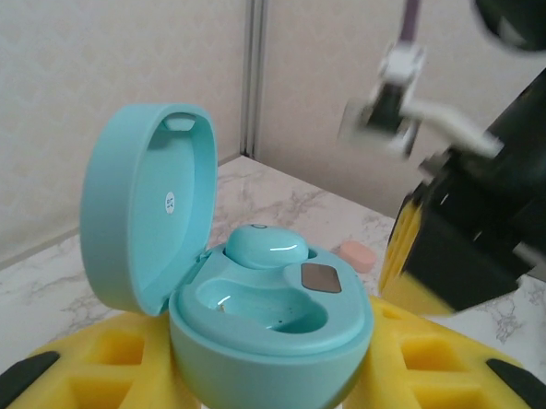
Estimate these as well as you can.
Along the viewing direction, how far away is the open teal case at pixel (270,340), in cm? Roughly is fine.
5 centimetres
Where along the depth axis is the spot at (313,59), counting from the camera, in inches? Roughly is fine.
29 inches
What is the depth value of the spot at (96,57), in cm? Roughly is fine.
53 centimetres
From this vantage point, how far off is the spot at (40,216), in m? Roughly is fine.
0.56 metres
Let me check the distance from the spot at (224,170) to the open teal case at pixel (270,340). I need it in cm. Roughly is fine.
77 centimetres
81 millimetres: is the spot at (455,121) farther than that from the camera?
yep
